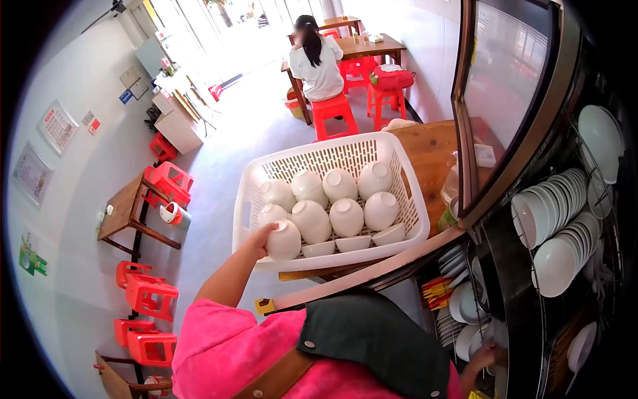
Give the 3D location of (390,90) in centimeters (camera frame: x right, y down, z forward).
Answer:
(57.8, -94.2, 144.9)

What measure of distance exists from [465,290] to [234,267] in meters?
0.773

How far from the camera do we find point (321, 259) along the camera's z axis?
53.3cm

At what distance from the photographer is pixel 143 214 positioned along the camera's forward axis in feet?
7.474

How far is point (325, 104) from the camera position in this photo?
5.135 ft

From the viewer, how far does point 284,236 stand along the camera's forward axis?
552mm

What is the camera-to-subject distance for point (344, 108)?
159.9 cm

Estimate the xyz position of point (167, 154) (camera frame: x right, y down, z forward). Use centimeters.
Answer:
(-264.2, -83.1, 270.3)

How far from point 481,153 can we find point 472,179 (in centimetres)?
41.5

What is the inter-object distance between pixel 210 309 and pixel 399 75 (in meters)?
1.813

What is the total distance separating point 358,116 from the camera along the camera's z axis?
94.33 inches

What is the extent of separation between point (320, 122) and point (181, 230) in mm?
1882

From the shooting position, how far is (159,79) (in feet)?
5.841

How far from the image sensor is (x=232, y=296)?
38.0 cm

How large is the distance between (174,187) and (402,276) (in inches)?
96.32

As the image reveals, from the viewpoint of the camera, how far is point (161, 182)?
1.783 m

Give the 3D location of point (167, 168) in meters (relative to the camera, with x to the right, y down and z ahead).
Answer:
(-1.736, -0.394, 1.794)
